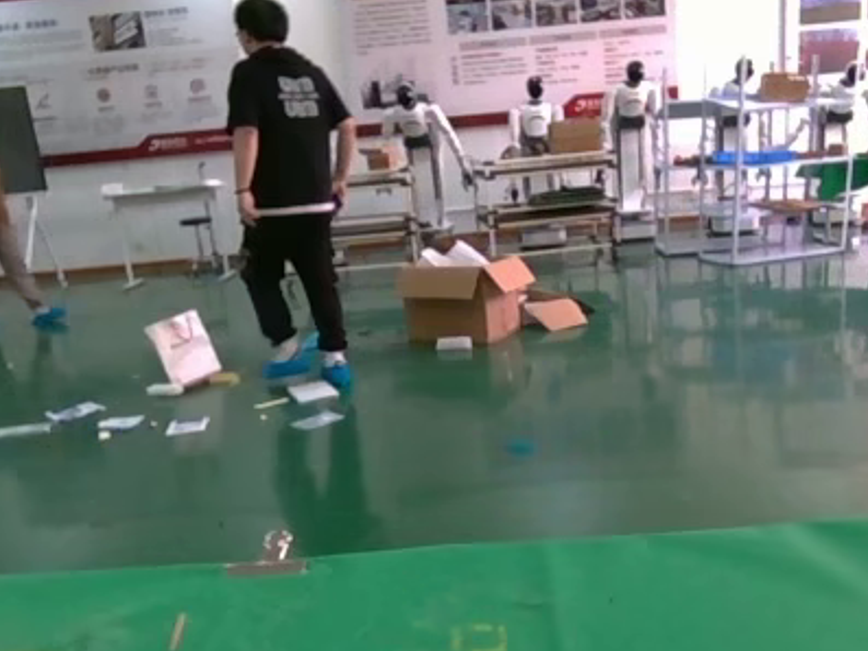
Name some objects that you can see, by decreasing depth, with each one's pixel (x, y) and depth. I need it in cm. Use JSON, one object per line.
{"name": "white humanoid robot", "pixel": [425, 129], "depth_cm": 707.1}
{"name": "white humanoid robot", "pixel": [530, 123], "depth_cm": 707.0}
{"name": "white humanoid robot", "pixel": [628, 110], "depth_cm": 704.9}
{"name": "white folding table", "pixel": [121, 197], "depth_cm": 701.1}
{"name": "white humanoid robot", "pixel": [744, 75], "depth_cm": 666.2}
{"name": "open cardboard box", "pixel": [482, 304], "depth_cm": 429.7}
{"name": "white paper bag", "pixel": [184, 348], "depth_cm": 397.5}

